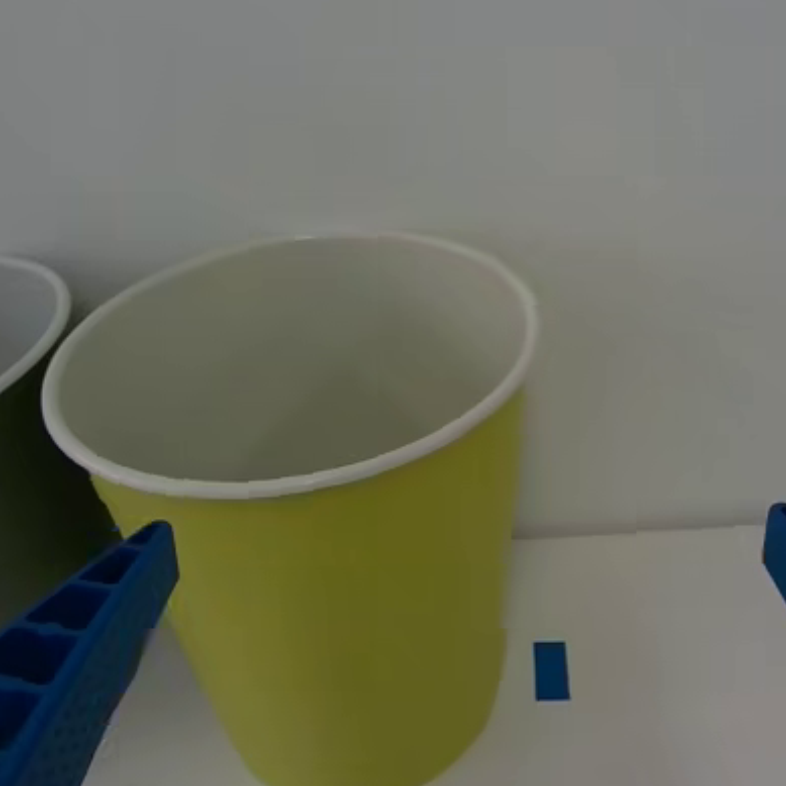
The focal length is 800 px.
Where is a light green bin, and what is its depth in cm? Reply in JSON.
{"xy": [326, 528], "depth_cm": 27.4}
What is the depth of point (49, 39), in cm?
38.4
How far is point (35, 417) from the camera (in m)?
0.342
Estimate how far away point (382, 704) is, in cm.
34.8
